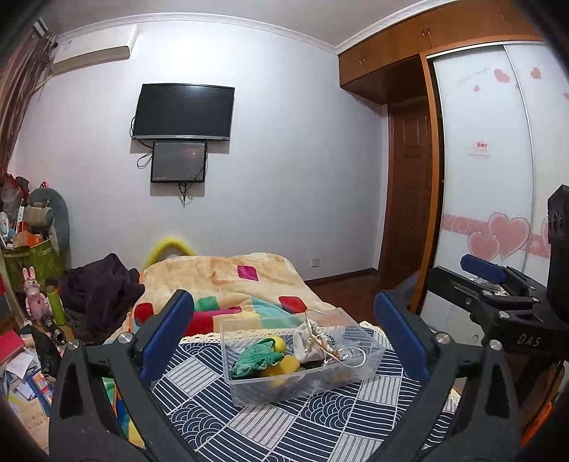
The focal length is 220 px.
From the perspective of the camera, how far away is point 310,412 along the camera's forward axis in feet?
0.790

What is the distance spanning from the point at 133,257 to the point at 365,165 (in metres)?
2.309

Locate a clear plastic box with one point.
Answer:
(370, 366)

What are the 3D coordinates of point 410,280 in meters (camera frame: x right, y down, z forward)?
(1.092, 0.440, 1.650)

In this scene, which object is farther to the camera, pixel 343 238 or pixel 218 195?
pixel 343 238

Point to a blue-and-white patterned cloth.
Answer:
(285, 423)

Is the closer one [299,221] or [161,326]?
[161,326]

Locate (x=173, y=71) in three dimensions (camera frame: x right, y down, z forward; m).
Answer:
(-0.857, -1.219, 1.189)

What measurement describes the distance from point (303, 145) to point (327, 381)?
1.794m

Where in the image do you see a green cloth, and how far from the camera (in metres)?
(254,359), 0.269 metres

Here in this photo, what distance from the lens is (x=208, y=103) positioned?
1318 millimetres

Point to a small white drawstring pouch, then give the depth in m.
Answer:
(308,343), 0.317 m

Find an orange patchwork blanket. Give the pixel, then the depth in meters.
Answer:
(228, 277), 0.822 meters

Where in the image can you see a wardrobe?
[498, 178]

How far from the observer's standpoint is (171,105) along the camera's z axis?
1.203 meters

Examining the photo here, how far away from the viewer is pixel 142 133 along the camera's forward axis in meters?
1.161

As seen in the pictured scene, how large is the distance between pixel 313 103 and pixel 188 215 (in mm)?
1440

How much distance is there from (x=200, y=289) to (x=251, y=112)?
1.400 m

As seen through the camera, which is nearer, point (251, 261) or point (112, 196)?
point (251, 261)

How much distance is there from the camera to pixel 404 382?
10.98 inches

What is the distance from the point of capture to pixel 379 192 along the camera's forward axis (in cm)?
229.7

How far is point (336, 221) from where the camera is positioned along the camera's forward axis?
2086 mm

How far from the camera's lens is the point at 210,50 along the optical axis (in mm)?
1260
